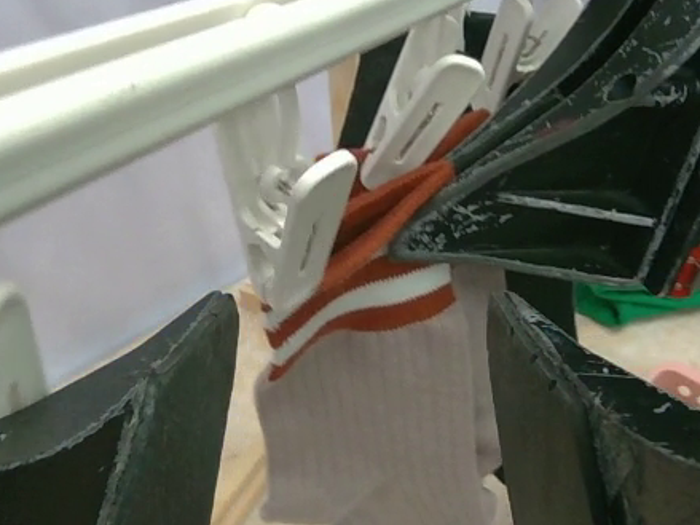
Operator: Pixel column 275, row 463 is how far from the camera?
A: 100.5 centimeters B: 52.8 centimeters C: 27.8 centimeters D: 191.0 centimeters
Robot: C
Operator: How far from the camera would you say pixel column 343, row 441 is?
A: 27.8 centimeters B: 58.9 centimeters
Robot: A
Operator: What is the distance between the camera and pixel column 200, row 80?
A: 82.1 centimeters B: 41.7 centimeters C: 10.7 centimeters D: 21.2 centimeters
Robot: C
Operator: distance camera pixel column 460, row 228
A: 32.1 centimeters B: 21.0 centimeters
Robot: B
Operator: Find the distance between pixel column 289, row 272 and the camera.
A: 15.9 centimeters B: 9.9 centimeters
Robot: A
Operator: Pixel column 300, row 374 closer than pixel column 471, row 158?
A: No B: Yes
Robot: A
